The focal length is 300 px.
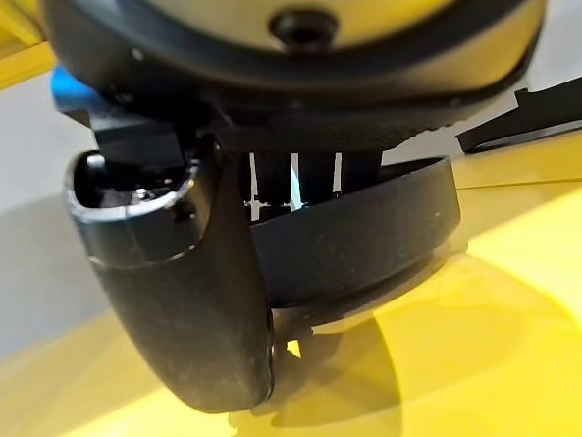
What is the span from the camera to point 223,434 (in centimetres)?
9.9

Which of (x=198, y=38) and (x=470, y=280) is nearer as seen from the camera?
(x=198, y=38)

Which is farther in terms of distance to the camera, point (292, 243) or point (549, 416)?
point (292, 243)

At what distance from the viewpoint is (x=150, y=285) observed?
5.6 centimetres

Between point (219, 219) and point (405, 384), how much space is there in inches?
2.93

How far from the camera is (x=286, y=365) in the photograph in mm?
116

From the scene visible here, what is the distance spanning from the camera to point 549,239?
0.411 feet

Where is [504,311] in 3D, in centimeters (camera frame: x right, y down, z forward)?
(7.0, 3.0, 9.6)

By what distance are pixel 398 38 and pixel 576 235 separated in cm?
12.4

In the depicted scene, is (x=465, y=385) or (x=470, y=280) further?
(x=470, y=280)

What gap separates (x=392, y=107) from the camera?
65 mm

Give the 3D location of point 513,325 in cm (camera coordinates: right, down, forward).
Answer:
(6.9, 3.3, 9.0)

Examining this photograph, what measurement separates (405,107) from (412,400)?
77 millimetres

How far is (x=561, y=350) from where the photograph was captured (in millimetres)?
77

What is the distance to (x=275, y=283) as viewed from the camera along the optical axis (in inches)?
4.31

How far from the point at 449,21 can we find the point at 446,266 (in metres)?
0.10

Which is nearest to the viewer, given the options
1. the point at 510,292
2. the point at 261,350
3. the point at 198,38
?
the point at 198,38

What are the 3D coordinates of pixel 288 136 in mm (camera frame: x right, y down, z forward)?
(-1, -20, 71)

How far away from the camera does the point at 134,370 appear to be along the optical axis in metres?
0.18

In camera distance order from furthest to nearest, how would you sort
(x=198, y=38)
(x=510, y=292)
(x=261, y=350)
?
(x=510, y=292), (x=261, y=350), (x=198, y=38)

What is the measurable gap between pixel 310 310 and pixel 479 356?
7.0 centimetres

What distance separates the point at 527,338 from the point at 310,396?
0.224 feet

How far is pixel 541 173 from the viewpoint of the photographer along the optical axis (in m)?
0.20
